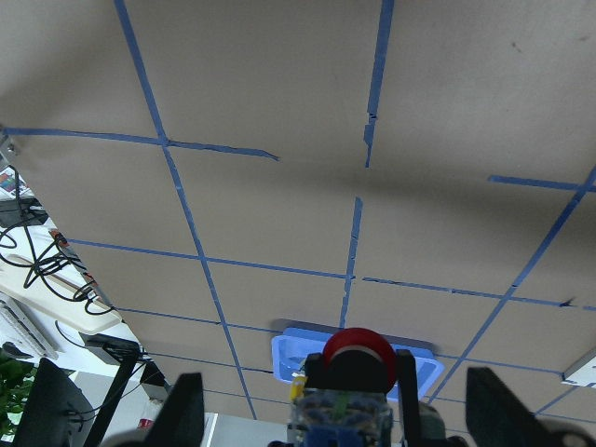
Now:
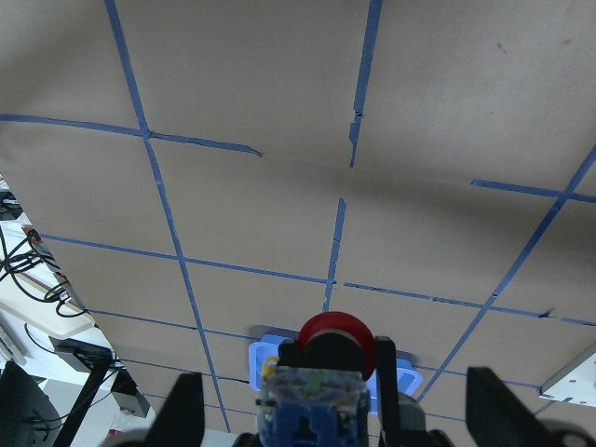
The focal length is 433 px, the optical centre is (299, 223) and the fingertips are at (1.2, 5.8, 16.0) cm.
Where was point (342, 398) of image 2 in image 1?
[367, 421]
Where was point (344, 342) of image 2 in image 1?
[366, 358]
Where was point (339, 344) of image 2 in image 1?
[362, 360]
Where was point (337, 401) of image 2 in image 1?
[363, 425]
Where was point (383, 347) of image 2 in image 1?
[403, 361]
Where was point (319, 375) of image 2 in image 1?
[345, 397]
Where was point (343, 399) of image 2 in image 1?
[368, 422]
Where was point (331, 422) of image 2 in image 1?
[358, 444]
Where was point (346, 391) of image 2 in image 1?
[371, 414]
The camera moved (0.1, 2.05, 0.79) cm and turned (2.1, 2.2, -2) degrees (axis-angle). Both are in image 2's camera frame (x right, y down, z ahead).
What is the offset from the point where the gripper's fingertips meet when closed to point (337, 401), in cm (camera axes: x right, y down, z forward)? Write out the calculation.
Same point in image 1: (363, 425)
Lens distortion: small
Without the rotation = (363, 425) rotated by (-2.1, -2.2, 2) degrees = (340, 446)
Shift in y = 446 - 401 = 45 px
Pixels from centre = 446 - 223 = 223 px
Depth = (focal length · move down - pixels from centre · move ahead) / shift = (433 · 2.05 - 223 · 0.79) / 45 = (887.65 - 176.17) / 45 = 711.48 / 45 = 15.8 cm
Right of the camera = (x - centre x) · depth / focal length = (337 - 299) · 15.8 / 433 = 1.4 cm
Down from the camera = (y - centre y) · depth / focal length = (401 - 223) · 15.8 / 433 = 6.5 cm
From the fingertips = (right, down, depth) - fingertips = (1.4, 6.5, 15.8) - (1.2, 5.8, 16.0) = (0.2, 0.7, -0.2) cm
Between the fingers? yes
